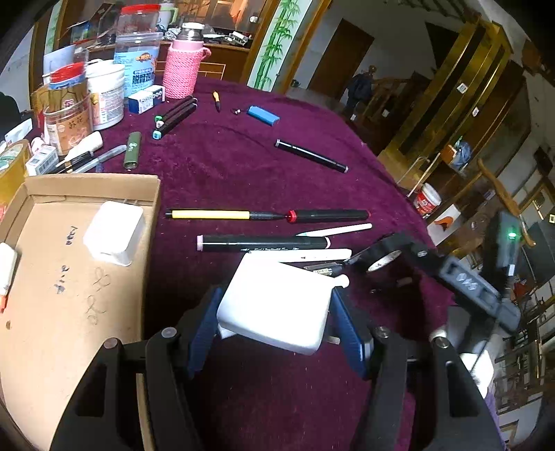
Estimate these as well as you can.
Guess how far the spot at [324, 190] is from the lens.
Approximately 0.324 meters.
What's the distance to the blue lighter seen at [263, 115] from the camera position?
0.404 meters or so.
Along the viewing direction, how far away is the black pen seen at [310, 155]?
Maybe 0.365 meters.
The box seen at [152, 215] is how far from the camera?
That's 0.151 meters.
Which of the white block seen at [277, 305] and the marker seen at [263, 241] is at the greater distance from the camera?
The farther one is the marker.
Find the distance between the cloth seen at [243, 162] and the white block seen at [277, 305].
Roughly 0.239 meters in a straight line.
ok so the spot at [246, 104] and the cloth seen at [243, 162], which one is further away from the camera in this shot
The spot at [246, 104], by depth.
